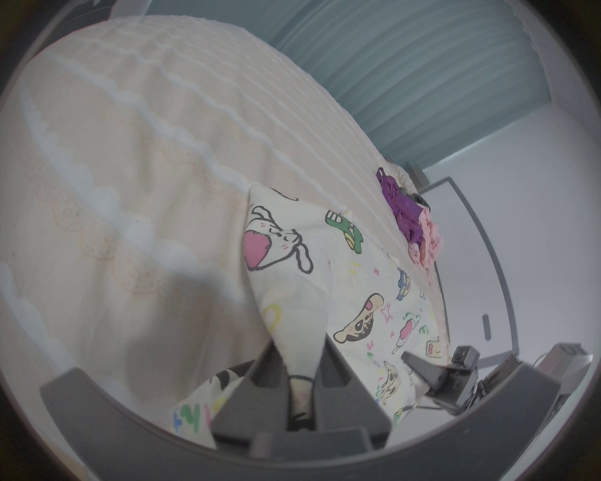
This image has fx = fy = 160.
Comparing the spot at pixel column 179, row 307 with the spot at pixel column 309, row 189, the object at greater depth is the spot at pixel column 309, row 189.
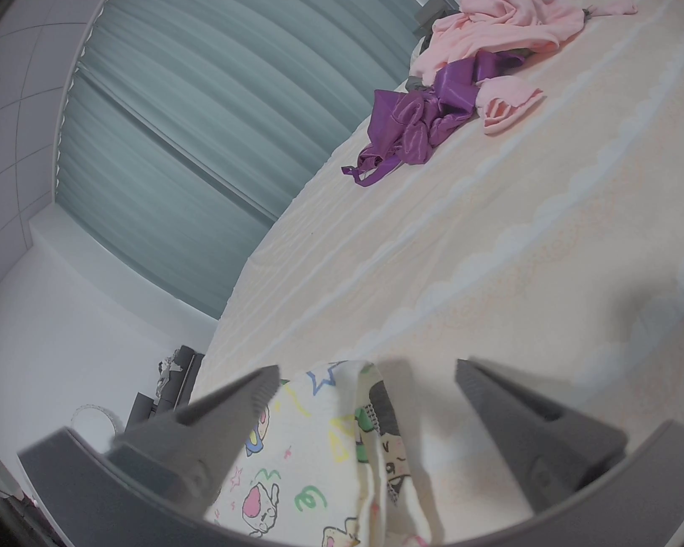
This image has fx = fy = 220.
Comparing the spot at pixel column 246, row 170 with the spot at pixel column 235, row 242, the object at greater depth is the spot at pixel column 235, row 242.
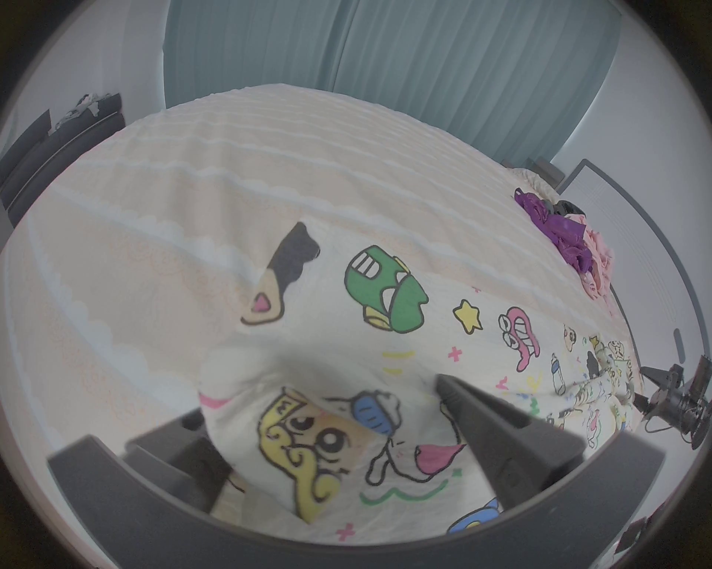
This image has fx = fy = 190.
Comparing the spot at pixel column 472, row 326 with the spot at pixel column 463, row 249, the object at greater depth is the spot at pixel column 463, row 249.
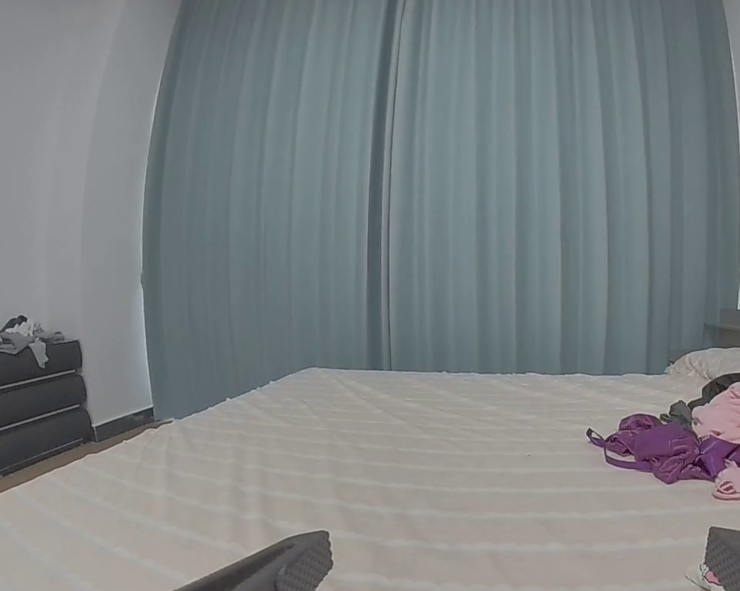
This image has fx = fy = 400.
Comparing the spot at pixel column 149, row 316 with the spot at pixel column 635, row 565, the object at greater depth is the spot at pixel column 149, row 316.
